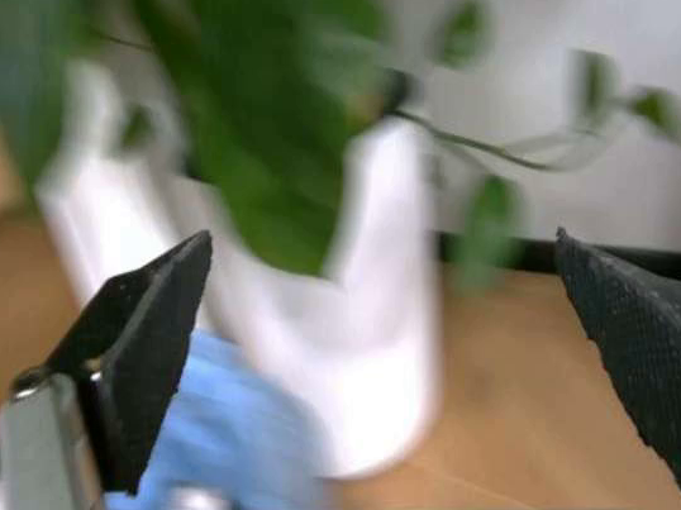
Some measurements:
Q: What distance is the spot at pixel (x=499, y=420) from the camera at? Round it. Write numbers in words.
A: Sixty-nine centimetres.
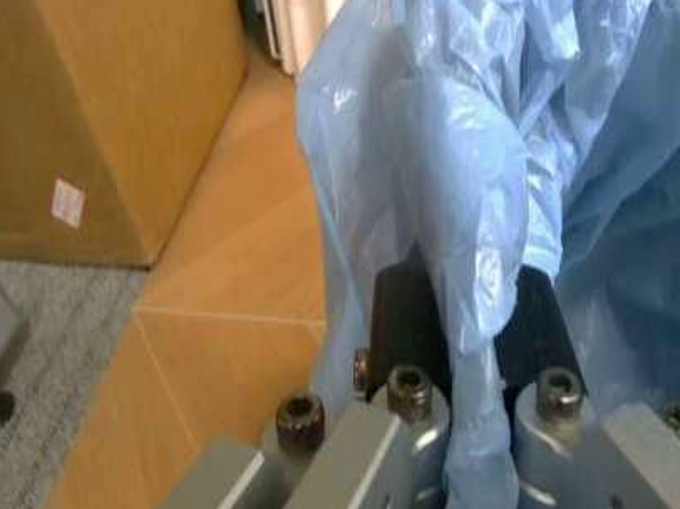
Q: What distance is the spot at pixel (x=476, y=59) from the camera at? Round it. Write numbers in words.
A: Eleven centimetres.
